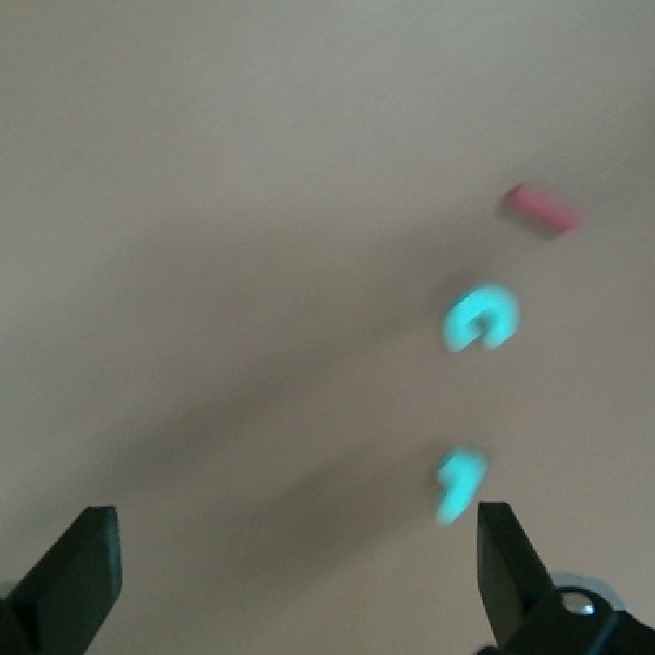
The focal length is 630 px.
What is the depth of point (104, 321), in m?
0.245
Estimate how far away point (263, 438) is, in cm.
26.0
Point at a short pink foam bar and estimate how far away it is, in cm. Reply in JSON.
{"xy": [524, 201], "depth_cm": 24.2}
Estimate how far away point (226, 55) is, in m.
0.228
